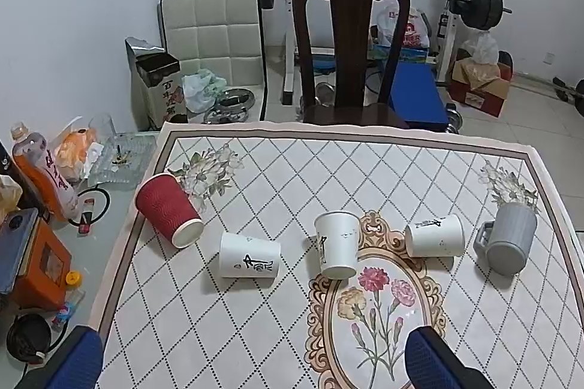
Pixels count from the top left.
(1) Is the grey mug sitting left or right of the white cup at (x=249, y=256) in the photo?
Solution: Right.
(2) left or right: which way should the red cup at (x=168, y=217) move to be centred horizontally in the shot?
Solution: Right.
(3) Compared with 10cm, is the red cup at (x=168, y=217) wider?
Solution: No.
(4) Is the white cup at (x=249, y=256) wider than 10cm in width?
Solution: No.
